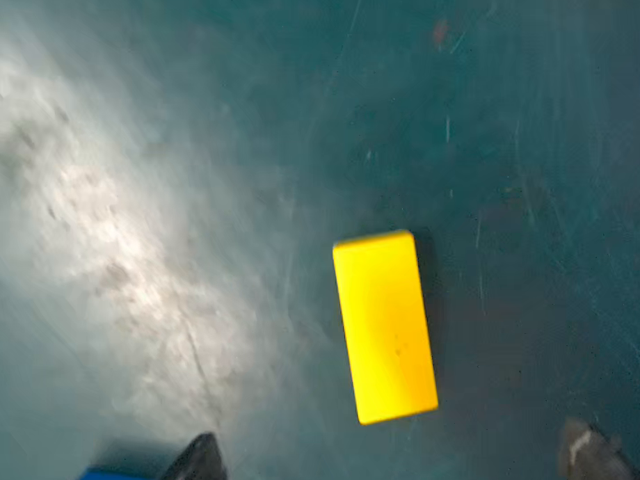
[request] How far is the yellow block located at (386, 327) located from the spot at (303, 432)?
[reply] Around 5.2 centimeters.
[request] How much distance separates the camera from the yellow block located at (386, 327)?
[reply] Around 16.8 centimeters.
[request] How far off is the spot at (357, 119) from whoever took this picture?
[reply] Around 17.6 centimeters.
[request] What's the range from the camera to the spot at (135, 330)?
[reply] Around 18.5 centimeters.
[request] What depth would a depth sensor at the camera report for the spot at (244, 249)?
[reply] Around 18.1 centimeters.
[request] Determine whether the spot at (538, 406) is positioned at a distance of less than 9 centimeters from the camera. Return a boolean.
[reply] False
